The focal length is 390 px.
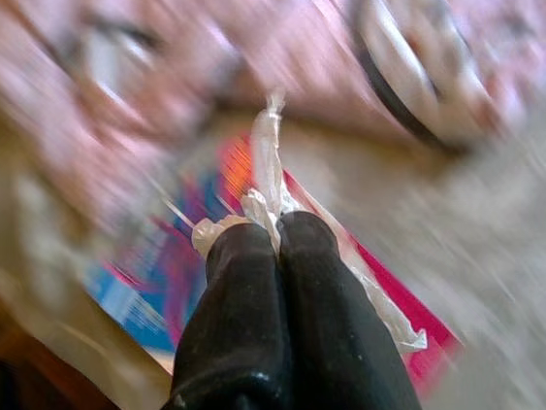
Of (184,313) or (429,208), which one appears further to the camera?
(429,208)

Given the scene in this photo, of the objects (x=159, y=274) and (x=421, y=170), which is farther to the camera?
(x=421, y=170)

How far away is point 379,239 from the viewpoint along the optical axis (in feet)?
0.884

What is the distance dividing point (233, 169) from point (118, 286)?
102 millimetres

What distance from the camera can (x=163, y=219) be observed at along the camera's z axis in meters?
0.247

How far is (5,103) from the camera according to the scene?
0.225 m

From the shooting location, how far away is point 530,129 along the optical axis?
11.39 inches

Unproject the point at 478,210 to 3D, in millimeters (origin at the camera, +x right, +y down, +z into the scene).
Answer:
(146, 4, 281)

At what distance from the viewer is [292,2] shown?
9.49 inches

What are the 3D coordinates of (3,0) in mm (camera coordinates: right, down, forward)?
(-151, -114, 217)

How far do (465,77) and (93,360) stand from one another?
0.300 meters

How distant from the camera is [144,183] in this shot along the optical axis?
24.4 cm

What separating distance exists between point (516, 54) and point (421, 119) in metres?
0.089

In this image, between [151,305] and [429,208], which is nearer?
[151,305]

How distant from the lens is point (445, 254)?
0.273m

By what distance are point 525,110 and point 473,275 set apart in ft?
0.380

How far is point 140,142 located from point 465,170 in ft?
0.738

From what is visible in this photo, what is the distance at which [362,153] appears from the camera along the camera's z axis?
0.905 feet

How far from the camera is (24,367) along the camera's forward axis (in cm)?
79.7

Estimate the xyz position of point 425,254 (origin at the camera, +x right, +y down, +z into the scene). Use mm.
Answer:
(105, 34, 272)

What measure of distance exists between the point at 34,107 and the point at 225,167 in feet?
0.385
